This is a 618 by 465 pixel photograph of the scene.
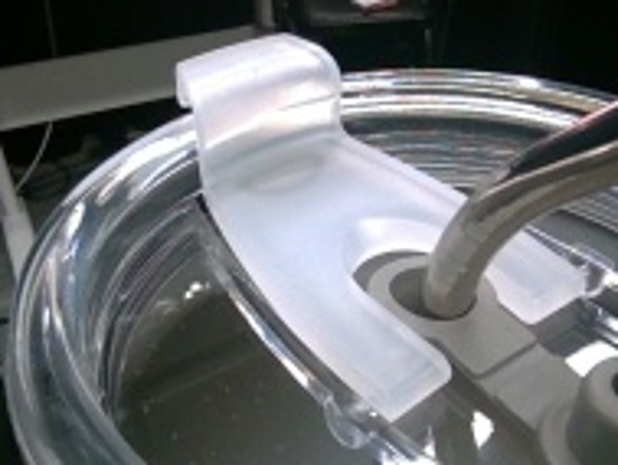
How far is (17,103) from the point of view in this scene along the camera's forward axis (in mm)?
1860

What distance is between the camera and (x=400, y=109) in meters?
0.147

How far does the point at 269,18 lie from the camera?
2.037m

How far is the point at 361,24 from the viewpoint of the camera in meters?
2.027

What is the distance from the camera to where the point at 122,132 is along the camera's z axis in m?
2.335

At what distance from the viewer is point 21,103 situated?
1864 mm

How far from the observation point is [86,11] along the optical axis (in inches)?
73.76

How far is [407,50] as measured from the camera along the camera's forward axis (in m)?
2.075

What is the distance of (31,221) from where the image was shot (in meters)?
1.998
